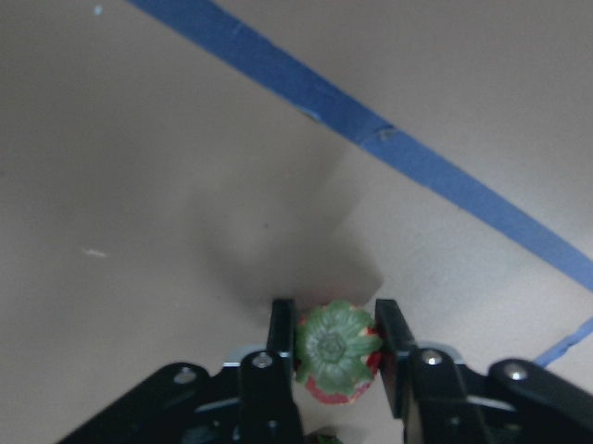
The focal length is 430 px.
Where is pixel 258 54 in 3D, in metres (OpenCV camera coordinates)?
(-0.010, -0.038, 0.099)

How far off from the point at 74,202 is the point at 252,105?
55 mm

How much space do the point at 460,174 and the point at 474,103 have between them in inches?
0.85

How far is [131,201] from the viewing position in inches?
4.62

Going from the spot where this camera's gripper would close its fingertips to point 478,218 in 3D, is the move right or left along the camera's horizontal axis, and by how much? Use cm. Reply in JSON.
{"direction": "right", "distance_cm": 4.4}

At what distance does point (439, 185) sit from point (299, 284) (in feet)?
0.18

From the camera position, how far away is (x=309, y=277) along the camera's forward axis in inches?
5.62

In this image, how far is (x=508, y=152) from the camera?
0.406ft

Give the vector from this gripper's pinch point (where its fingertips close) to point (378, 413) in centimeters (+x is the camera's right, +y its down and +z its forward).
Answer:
(2.3, 5.1, 4.1)

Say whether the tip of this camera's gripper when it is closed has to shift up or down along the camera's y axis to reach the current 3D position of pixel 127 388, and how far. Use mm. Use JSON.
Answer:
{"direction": "down", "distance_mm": 26}

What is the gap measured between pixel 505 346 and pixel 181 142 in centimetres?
15.5

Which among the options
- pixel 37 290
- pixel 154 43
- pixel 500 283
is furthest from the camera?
pixel 500 283

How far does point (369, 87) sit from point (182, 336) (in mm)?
104

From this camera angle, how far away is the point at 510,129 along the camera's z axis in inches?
4.70

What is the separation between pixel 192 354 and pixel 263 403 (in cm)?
7.9

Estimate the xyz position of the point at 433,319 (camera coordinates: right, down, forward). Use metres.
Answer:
(0.049, 0.038, 0.164)

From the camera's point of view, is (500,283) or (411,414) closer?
(411,414)

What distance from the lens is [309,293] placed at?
14.7 centimetres

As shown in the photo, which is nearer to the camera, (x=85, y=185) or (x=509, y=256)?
(x=85, y=185)

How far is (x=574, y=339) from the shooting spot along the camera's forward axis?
0.610 ft

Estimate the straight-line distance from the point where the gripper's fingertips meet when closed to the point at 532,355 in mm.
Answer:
95

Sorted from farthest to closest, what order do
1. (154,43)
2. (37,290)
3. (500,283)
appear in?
(500,283) → (37,290) → (154,43)

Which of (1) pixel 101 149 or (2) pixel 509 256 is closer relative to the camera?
(1) pixel 101 149

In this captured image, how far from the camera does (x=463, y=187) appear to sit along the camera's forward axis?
0.13m

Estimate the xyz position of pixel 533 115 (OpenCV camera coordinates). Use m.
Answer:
(0.062, -0.029, 0.118)

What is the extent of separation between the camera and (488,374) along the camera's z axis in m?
0.11

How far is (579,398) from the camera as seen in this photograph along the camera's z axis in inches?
3.75
